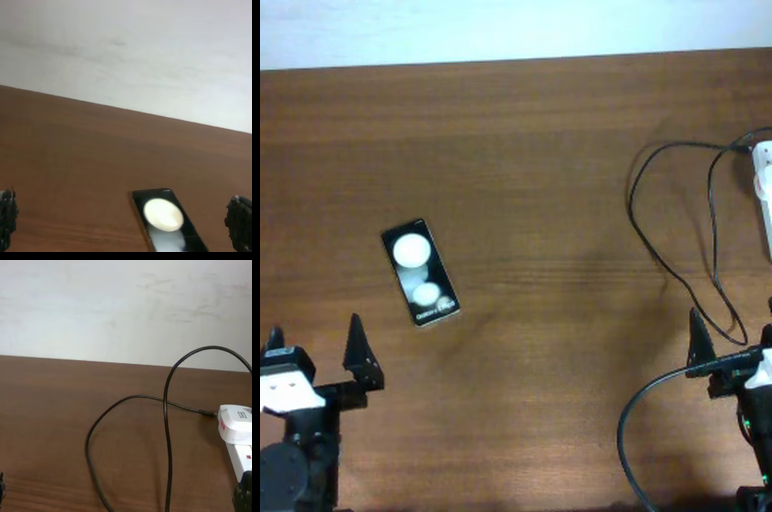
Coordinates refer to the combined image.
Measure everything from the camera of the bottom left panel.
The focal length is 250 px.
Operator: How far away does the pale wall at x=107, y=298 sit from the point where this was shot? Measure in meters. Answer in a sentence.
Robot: The depth of the pale wall at x=107, y=298 is 0.561 m.
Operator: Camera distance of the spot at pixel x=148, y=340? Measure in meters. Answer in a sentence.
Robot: In this image, the depth of the spot at pixel x=148, y=340 is roughly 0.597 m.
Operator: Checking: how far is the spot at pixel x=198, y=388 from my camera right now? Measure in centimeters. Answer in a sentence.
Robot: The spot at pixel x=198, y=388 appears at a camera distance of 52.5 cm.
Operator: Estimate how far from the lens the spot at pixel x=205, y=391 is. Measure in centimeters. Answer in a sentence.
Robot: Along the camera's viewing axis, the spot at pixel x=205, y=391 is 51.9 cm out.
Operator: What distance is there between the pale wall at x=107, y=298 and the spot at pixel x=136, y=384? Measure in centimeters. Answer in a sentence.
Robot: The direct distance between the pale wall at x=107, y=298 and the spot at pixel x=136, y=384 works out to 20.6 cm.
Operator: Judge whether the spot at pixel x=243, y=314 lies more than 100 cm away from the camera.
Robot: no
